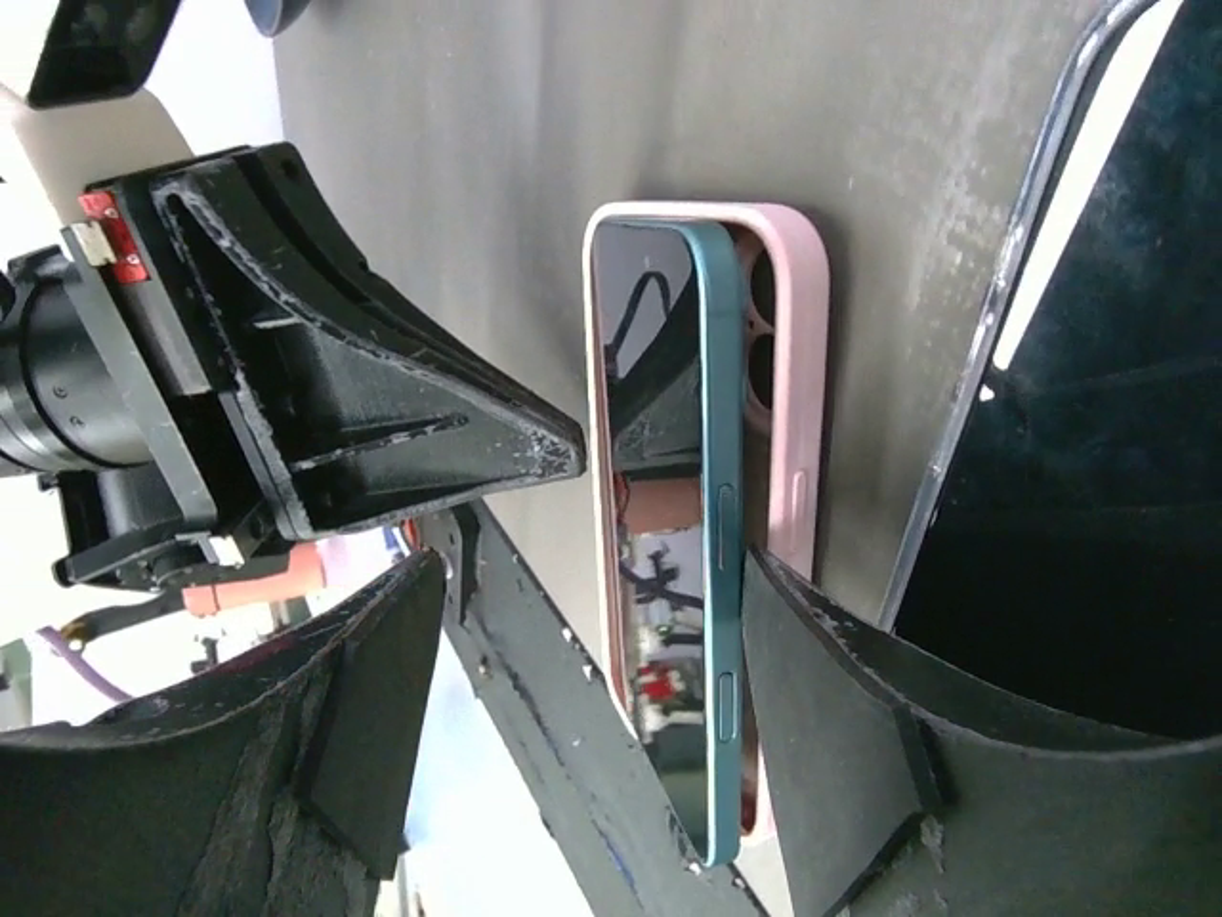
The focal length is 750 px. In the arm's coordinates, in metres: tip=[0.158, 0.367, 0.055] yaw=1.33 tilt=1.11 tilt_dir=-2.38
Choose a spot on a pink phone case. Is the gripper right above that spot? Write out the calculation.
Pink phone case: at (778, 230)
Where the gripper would land: (679, 542)
Offset right in the picture ≈ 0.015 m
Offset up in the picture ≈ 0.064 m
Picture right, in the arm's axes = (cos(yaw), sin(yaw)) = (cos(1.33), sin(1.33)) = (0.238, 0.971)
Picture up, in the arm's axes = (-sin(yaw), cos(yaw)) = (-0.971, 0.238)
Move = offset right × picture right + offset up × picture up = 0.015 × (0.238, 0.971) + 0.064 × (-0.971, 0.238) = (-0.059, 0.030) m
New position = tip + move = (0.158, 0.367) + (-0.059, 0.030) = (0.099, 0.397) m
Distance to move = √((-0.059)² + 0.030²) = 0.066 m
Lined up (within 0.02 m)? 0.066 ≥ 0.02, so no
